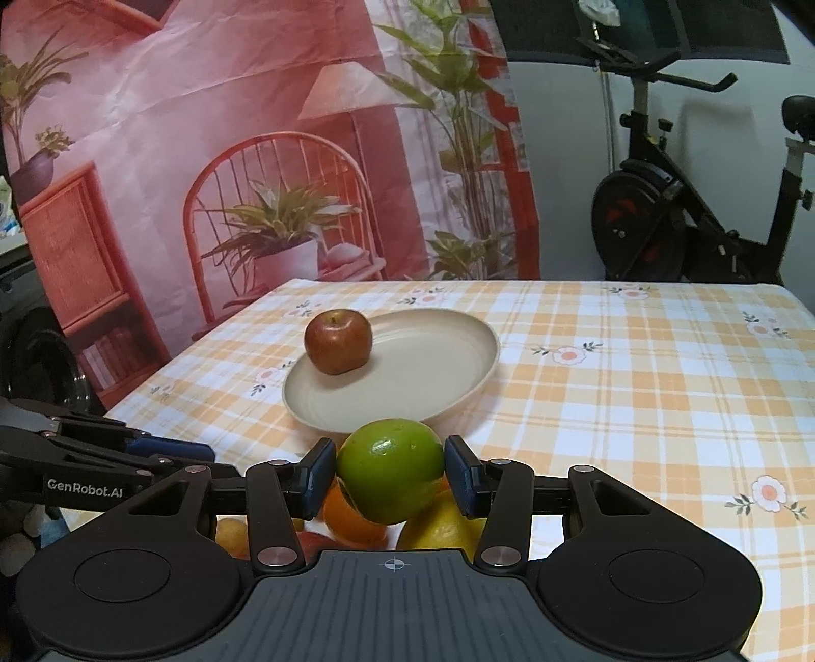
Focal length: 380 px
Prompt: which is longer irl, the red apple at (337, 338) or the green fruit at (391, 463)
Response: The red apple.

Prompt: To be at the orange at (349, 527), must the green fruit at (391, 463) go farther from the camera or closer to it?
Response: Farther.

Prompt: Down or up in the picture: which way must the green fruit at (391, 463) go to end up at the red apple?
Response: Up.

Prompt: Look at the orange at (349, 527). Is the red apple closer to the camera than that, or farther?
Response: Farther.

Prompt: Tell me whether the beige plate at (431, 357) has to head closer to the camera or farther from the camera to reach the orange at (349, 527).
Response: Closer.

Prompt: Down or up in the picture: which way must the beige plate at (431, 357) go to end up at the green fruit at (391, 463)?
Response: Down.

